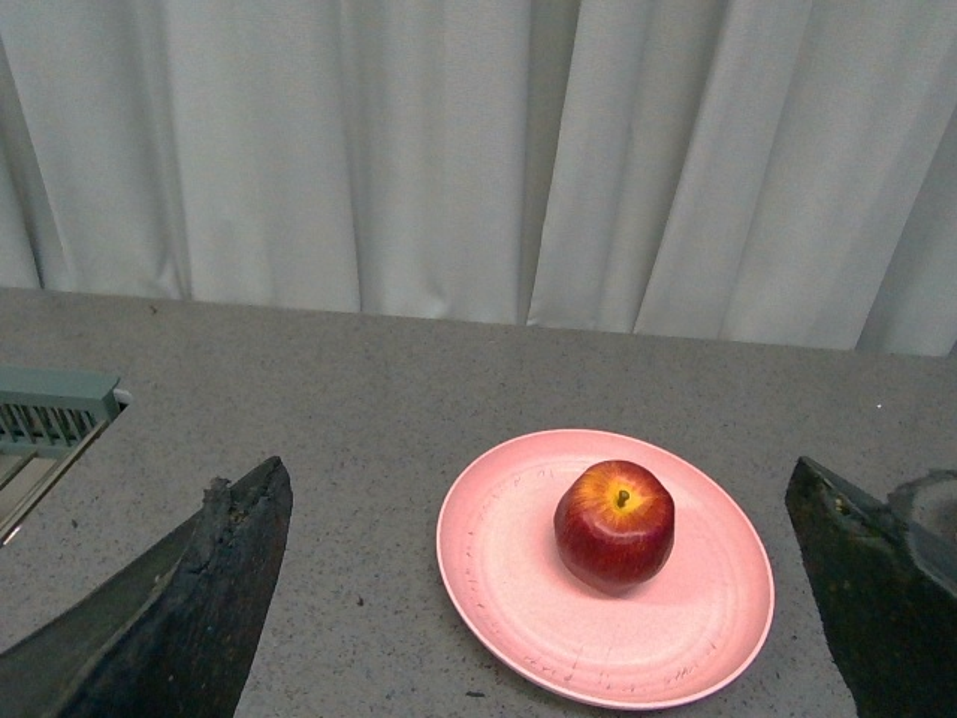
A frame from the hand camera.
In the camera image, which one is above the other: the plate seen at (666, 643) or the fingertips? the fingertips
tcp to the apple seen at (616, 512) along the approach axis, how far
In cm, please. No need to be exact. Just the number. 20
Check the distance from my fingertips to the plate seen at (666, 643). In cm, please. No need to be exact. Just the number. 33
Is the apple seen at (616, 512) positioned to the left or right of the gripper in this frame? right
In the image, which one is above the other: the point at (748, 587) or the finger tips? the finger tips
